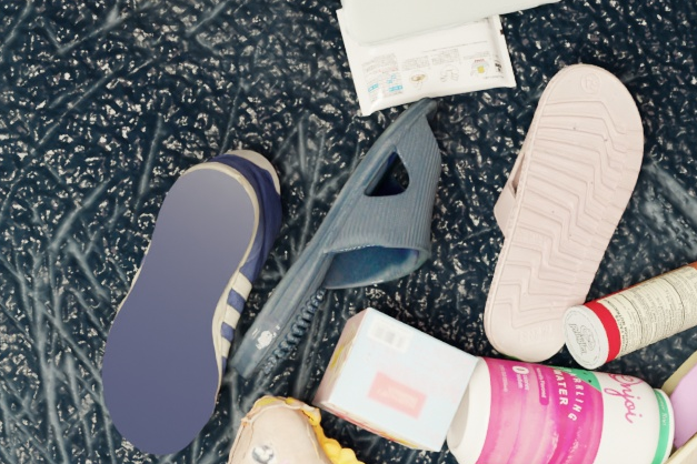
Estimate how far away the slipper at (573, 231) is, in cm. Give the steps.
Edges: (615, 76), (498, 352)
True size parallel to the image plane ≈ 24.6 cm
Apparent size = √((615 − 498)² + (352 − 76)²) = 300 px
Focal length ≈ 1020 px
Depth = focal length × true size ÷ apparent size = 1020 × 24.6 ÷ 300 = 83.6 cm
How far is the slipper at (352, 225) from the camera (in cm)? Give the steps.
Edges: (432, 99), (244, 377)
True size parallel to the image plane ≈ 25.3 cm
Apparent size = √((432 − 244)² + (377 − 99)²) = 336 px
Depth = focal length × true size ÷ apparent size = 1020 × 25.3 ÷ 336 = 76.8 cm
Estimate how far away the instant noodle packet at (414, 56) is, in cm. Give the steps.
Edges: (348, 62), (511, 62)
True size parallel to the image plane ≈ 13.3 cm
Apparent size = 511 − 348 = 163 px
Depth = focal length × true size ÷ apparent size = 1020 × 13.3 ÷ 163 = 83.2 cm
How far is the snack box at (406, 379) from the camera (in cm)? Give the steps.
Edges: (332, 353), (457, 407)
True size parallel to the image plane ≈ 10.5 cm
Apparent size = √((457 − 332)² + (407 − 353)²) = 136 px
Depth = focal length × true size ÷ apparent size = 1020 × 10.5 ÷ 136 = 78.8 cm
